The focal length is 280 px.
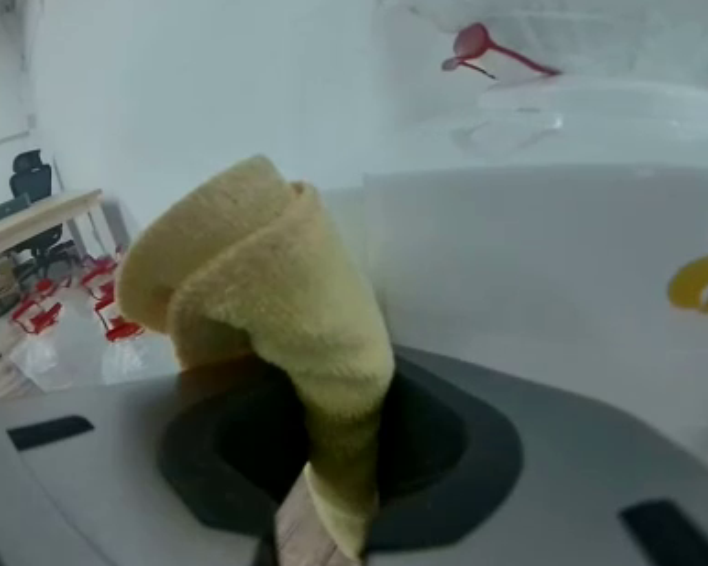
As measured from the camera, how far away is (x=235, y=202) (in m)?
0.072

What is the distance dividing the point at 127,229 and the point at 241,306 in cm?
133.8

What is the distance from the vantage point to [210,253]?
7.5 centimetres

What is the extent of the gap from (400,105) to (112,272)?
3.694ft

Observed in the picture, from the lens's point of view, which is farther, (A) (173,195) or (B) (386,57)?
(A) (173,195)

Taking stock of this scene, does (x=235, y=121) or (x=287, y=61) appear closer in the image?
(x=287, y=61)

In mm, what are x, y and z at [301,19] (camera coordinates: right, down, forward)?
(-73, -358, 270)

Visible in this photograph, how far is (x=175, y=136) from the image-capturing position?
0.524 m

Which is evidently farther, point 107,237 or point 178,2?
point 107,237

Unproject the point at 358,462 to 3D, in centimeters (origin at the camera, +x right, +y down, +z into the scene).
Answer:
(0.2, 6.7, 10.1)

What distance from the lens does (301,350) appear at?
0.260 ft

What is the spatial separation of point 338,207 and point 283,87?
21.0 centimetres

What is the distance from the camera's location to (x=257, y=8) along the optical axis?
0.279m

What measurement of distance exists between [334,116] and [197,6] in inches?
15.19

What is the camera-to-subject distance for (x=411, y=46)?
24.4 centimetres

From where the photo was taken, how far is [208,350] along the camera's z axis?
0.089m

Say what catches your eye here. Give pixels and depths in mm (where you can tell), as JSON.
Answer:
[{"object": "folded yellow terry cloth", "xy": [261, 281], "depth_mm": 72}, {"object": "white plastic water dispenser", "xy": [582, 244]}]

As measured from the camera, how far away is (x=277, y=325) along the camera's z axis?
76 millimetres
